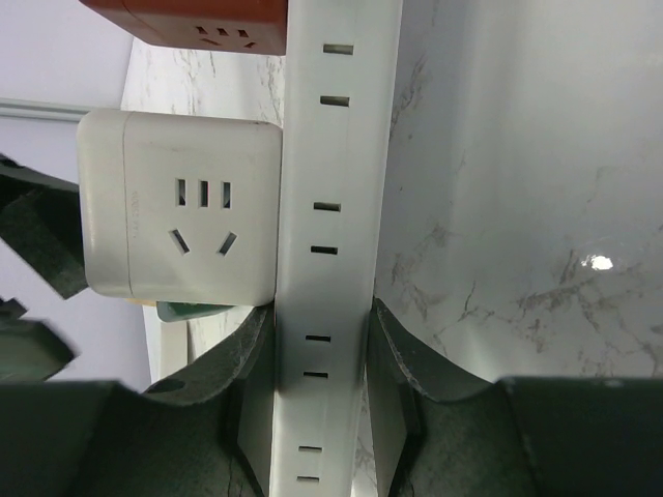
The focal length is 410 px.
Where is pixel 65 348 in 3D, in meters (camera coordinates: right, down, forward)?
(-0.065, 0.024, 0.099)

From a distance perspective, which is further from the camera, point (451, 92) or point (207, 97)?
point (207, 97)

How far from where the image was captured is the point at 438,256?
0.505 ft

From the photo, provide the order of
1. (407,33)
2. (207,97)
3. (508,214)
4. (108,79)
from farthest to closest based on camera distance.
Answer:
(108,79), (207,97), (407,33), (508,214)

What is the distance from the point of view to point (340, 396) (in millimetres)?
131

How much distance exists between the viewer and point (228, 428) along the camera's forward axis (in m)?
0.07

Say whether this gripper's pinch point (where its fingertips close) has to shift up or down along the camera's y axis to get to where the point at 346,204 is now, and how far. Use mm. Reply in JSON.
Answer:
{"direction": "up", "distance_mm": 34}

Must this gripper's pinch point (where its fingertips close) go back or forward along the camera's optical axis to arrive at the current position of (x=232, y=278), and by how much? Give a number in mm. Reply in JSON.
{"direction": "back", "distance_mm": 28}

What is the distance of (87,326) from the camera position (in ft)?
2.63

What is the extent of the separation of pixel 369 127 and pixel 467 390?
7.2 centimetres

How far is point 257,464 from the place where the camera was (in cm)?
9.3

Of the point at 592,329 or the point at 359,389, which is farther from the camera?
the point at 359,389

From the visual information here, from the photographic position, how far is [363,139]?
0.362 feet

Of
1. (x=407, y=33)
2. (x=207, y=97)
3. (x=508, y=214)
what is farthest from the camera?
(x=207, y=97)

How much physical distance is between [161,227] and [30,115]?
91.3 cm

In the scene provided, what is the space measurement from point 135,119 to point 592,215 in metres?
0.13

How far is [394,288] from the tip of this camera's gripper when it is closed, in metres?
0.04

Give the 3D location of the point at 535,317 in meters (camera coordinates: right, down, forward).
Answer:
(0.063, 0.021, 0.124)

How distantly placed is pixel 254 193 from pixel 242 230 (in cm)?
1.1

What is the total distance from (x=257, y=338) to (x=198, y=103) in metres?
0.35

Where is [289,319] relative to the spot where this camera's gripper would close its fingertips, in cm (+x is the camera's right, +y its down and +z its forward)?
(-1.0, 0.1, -2.5)

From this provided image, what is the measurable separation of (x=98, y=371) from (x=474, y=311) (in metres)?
0.86

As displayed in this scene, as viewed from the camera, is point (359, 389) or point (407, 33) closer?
point (359, 389)

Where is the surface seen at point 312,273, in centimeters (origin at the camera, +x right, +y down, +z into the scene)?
(-0.5, 0.7, 12.0)

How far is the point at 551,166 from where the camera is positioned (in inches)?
4.55

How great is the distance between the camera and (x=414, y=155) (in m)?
0.16

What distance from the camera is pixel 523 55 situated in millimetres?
120
